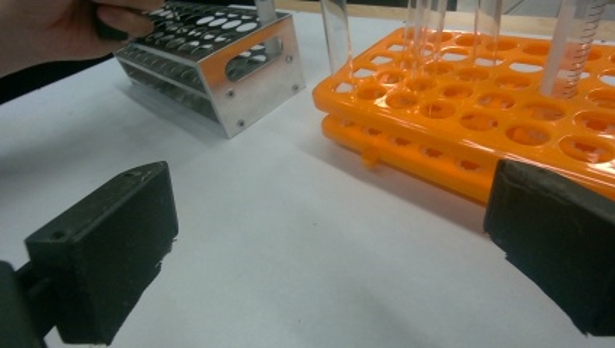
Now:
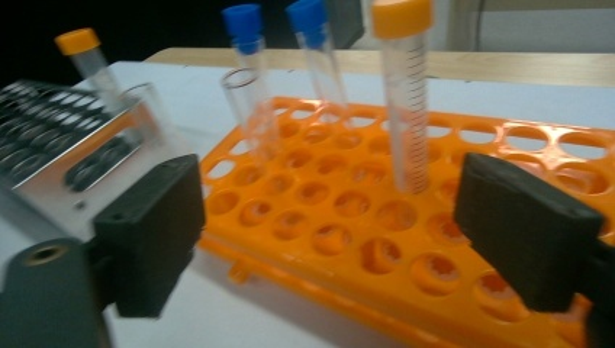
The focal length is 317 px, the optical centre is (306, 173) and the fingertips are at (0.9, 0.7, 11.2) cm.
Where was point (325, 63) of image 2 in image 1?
out of view
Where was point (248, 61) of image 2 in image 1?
out of view
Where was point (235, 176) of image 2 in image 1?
[378, 77]
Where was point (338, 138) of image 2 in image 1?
[479, 57]
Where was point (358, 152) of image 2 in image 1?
[502, 69]
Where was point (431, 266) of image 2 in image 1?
[574, 146]
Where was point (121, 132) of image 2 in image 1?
[268, 39]
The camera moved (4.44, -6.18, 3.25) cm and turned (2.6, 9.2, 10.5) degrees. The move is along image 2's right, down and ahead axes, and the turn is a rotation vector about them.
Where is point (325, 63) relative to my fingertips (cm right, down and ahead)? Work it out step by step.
Same point in image 1: out of view, so can't triangulate
Estimated depth ~ 15.7 cm
Right of the camera = (x - centre x) * depth / focal length = (325 - 306) * 15.7 / 317 = 0.9 cm
Down from the camera = (y - centre y) * depth / focal length = (63 - 173) * 15.7 / 317 = -5.4 cm
From the fingertips = (right, down, depth) - fingertips = (0.9, -5.4, 15.7) - (0.9, 0.7, 11.2) = (0.0, -6.1, 4.5) cm
Between the fingers? no
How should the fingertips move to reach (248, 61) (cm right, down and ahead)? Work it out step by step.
Same point in image 1: out of view, so can't triangulate
Estimated depth ~ 16.0 cm
Right of the camera = (x - centre x) * depth / focal length = (248 - 306) * 16.0 / 317 = -2.9 cm
Down from the camera = (y - centre y) * depth / focal length = (61 - 173) * 16.0 / 317 = -5.7 cm
From the fingertips = (right, down, depth) - fingertips = (-2.9, -5.7, 16.0) - (0.9, 0.7, 11.2) = (-3.8, -6.4, 4.8) cm
Between the fingers? no
